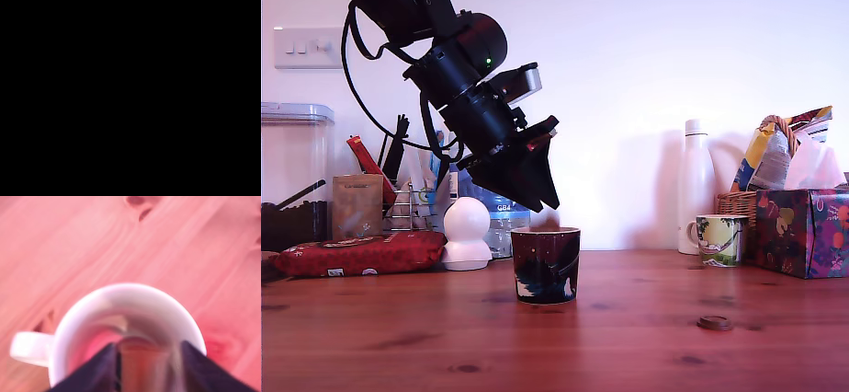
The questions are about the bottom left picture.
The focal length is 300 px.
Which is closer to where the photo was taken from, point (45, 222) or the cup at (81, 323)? The cup at (81, 323).
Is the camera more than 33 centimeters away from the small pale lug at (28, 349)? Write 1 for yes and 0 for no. 0
